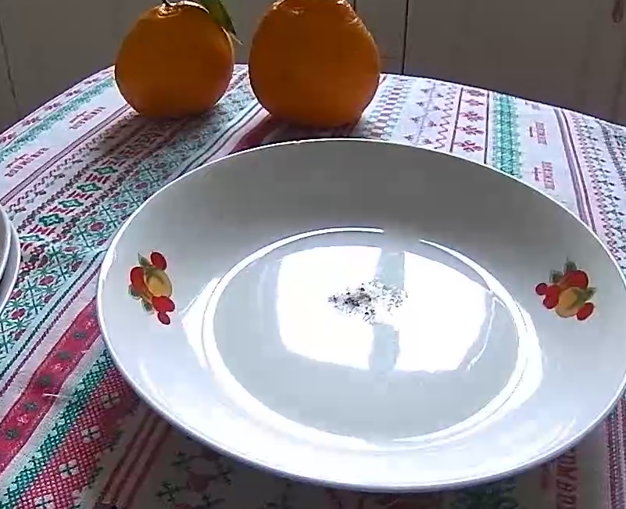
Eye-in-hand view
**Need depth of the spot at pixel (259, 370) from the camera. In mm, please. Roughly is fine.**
192 mm

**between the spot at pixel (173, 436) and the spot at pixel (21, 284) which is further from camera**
The spot at pixel (21, 284)

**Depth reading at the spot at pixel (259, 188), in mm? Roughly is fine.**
251 mm

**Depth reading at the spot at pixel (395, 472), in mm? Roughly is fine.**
131 mm

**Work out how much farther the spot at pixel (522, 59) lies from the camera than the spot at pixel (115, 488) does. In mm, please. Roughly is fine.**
761 mm

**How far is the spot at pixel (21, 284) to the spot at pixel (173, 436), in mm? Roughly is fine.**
116 mm

